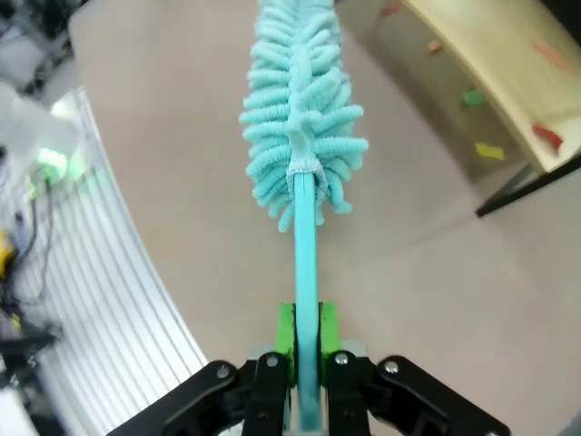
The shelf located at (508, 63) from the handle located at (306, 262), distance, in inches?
11.6 inches
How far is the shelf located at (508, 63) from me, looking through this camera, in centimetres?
24.3 centimetres
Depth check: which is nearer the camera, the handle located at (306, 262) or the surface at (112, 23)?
The handle located at (306, 262)
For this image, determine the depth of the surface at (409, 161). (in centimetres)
40.0 centimetres
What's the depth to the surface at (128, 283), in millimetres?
556 millimetres
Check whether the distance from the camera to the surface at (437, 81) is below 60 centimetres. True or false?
True
